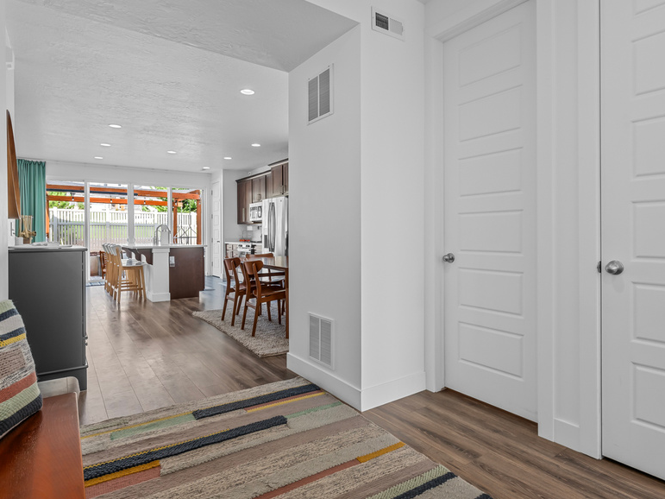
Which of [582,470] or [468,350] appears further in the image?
[468,350]

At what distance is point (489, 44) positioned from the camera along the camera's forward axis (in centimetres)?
255

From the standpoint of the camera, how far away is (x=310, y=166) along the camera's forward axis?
305cm

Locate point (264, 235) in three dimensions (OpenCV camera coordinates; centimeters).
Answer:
(-136, -30, 837)

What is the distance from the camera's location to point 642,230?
187 centimetres

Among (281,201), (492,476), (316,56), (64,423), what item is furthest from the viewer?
(281,201)

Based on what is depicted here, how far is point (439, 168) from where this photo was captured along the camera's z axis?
286 centimetres

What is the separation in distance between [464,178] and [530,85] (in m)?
0.66

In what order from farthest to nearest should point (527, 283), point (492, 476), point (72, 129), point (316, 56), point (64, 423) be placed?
1. point (72, 129)
2. point (316, 56)
3. point (527, 283)
4. point (492, 476)
5. point (64, 423)

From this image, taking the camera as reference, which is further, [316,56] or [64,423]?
[316,56]

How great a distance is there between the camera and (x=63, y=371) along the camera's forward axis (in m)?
2.84

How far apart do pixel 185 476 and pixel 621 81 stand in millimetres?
2679

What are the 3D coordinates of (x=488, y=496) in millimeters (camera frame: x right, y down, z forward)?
(638, 1003, 1735)

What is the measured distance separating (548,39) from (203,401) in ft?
9.54

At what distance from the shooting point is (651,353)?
1867mm

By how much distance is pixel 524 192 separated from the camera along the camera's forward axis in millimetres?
2385

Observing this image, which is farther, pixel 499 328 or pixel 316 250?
pixel 316 250

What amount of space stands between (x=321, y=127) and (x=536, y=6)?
58.0 inches

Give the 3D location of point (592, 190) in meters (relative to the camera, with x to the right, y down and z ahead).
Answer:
(1.27, -0.29, 2.01)

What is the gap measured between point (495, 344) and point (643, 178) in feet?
4.04

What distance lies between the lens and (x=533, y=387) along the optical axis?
239 cm

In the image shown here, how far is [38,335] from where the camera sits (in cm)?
271

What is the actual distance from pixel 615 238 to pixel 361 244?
1325 mm
